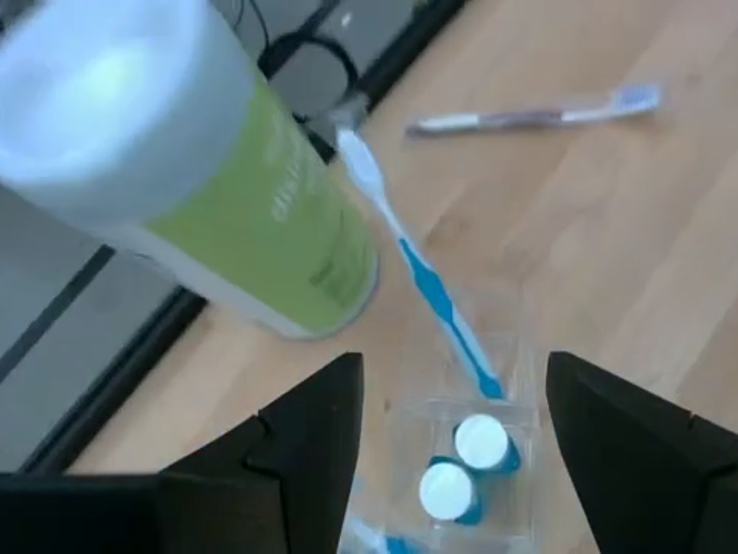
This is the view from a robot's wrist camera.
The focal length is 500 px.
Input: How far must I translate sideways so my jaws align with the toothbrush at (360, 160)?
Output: Left: 31 mm.
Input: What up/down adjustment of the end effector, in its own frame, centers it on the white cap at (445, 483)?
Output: Down: 96 mm.
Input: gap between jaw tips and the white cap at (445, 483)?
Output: Approximately 120 mm.
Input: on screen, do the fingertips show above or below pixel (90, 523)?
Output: Above.
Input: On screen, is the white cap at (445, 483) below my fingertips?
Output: Yes.
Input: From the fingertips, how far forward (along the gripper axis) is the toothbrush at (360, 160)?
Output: Approximately 124 mm.
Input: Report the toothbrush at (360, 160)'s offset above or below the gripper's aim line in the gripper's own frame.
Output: Up: 31 mm.
